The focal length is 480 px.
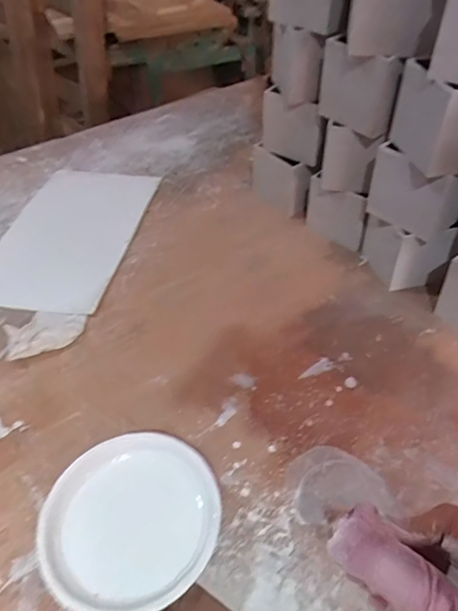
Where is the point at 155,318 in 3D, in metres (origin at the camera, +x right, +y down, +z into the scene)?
(-0.111, 0.019, 0.718)

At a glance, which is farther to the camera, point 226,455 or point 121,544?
point 226,455

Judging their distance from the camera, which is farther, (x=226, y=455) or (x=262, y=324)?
(x=262, y=324)

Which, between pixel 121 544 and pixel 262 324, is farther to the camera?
pixel 262 324

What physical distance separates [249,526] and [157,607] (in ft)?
0.417

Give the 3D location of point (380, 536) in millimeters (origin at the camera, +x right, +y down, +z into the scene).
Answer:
(109, 166, 343)

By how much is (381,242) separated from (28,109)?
1872 mm

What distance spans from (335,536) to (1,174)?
1018mm

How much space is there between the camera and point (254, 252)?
0.765 m

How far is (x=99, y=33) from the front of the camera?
60.32 inches

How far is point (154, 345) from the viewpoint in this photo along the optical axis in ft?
2.249

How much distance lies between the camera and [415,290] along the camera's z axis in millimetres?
766

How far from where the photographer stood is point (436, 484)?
1.750 ft

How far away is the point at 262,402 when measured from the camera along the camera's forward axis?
62.2 centimetres

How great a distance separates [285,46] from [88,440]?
2.226ft

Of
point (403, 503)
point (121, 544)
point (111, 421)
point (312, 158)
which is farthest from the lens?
point (312, 158)

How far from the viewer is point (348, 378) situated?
2.107 ft

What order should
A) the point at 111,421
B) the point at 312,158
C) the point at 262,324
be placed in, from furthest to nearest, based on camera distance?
the point at 312,158
the point at 262,324
the point at 111,421

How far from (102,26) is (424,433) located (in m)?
1.556

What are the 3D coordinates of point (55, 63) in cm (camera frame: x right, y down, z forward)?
(-68.6, -95.6, 188.0)

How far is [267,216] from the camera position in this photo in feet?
2.724

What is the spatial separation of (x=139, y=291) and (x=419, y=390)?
44.3cm

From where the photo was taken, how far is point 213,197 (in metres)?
0.985
